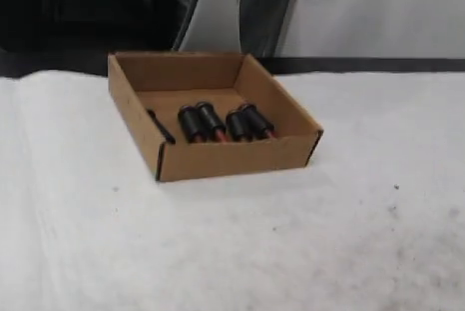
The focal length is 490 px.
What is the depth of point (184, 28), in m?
0.59
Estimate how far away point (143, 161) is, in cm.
41.9
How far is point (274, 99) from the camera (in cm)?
48.8
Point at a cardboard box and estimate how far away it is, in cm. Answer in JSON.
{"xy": [232, 165], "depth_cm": 41.8}
